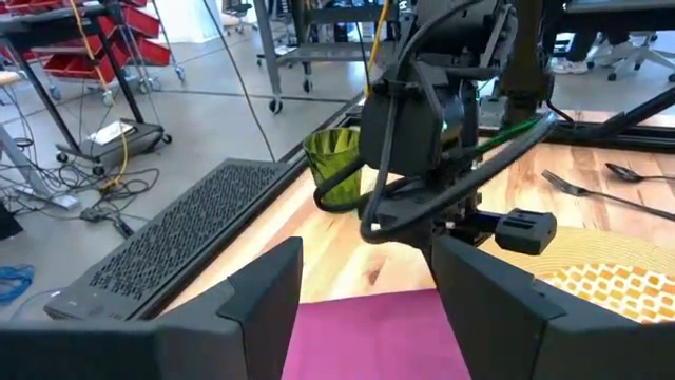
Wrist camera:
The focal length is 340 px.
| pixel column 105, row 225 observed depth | 2.0 m. |
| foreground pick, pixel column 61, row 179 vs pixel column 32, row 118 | Pixel column 61, row 179. |
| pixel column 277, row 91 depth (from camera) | 3.3 m. |
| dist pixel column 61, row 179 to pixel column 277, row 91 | 1.9 m. |
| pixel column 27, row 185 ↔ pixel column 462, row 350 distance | 3.2 m. |
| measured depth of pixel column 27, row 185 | 2.4 m. |
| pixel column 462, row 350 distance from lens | 0.1 m. |
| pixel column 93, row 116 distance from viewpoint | 3.4 m. |
